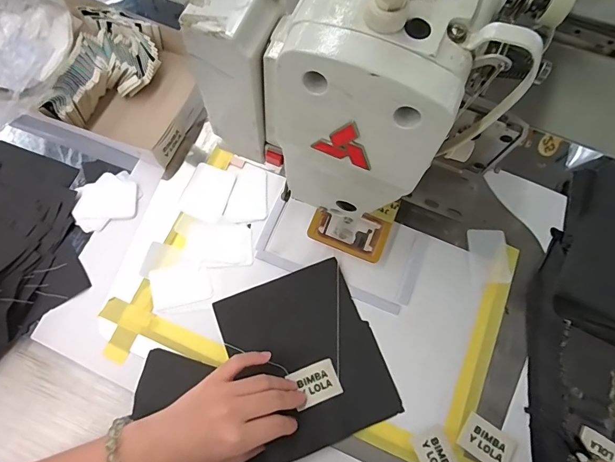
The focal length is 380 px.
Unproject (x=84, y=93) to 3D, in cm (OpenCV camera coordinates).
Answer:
(-25.9, -16.0, 43.0)

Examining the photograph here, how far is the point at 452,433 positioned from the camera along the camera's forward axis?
0.37 m

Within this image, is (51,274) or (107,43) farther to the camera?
(107,43)

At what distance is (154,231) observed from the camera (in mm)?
411

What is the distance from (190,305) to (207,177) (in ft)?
0.49

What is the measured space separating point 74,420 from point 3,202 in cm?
24.8

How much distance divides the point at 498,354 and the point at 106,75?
0.54 m

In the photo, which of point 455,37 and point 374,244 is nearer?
point 455,37

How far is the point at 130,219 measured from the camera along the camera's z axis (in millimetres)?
416

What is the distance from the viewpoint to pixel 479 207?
0.45 meters

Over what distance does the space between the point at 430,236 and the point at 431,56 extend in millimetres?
274

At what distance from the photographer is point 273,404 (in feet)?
1.05

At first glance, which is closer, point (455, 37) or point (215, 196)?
point (455, 37)

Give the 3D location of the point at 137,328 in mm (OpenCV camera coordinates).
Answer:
(-175, 100, 378)

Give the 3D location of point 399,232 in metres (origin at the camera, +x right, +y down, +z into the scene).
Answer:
(0.101, 0.002, 0.430)

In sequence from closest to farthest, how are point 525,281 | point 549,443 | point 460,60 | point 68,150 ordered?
1. point 460,60
2. point 549,443
3. point 525,281
4. point 68,150

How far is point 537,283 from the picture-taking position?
0.42 metres

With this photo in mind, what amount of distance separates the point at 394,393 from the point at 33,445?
1.193 feet

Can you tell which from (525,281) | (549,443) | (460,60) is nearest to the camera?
(460,60)

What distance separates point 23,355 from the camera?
37.9 cm

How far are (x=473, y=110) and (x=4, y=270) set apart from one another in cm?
47.7

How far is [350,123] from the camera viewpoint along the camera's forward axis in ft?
0.70

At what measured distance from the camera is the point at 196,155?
0.45 metres
